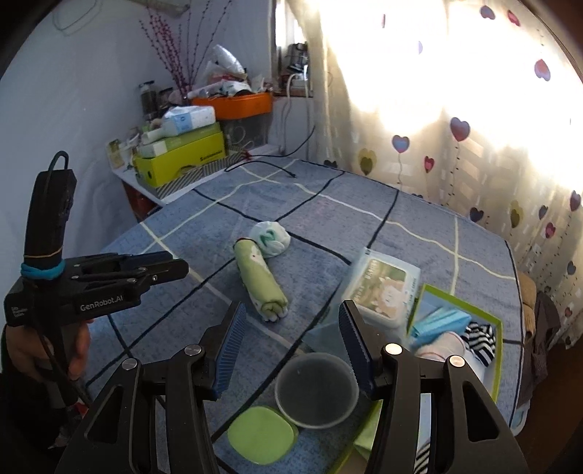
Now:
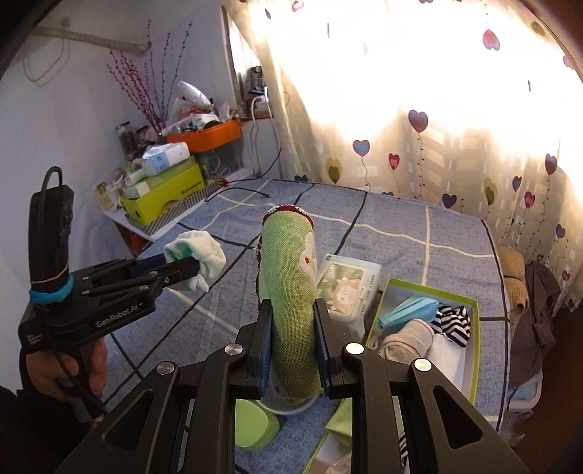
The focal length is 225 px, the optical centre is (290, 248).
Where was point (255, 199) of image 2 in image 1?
[280, 177]
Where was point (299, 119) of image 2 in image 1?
[339, 102]
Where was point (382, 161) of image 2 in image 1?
[418, 162]
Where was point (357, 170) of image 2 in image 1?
[392, 165]
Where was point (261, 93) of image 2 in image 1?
[300, 71]
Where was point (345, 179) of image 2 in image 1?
[377, 173]
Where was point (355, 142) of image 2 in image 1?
[395, 137]
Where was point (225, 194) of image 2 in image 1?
[248, 167]
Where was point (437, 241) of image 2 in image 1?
[465, 254]
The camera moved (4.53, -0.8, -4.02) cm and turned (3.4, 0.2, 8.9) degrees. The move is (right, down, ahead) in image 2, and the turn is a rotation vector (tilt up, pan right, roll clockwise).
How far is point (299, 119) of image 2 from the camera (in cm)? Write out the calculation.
Match in image 1: (339, 102)
Lens distortion: too large to triangulate
Depth by eye ≈ 57.5 cm
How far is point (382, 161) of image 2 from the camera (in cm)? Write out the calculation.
Match in image 1: (418, 162)
Lens distortion: too large to triangulate
Depth by eye ≈ 54.6 cm
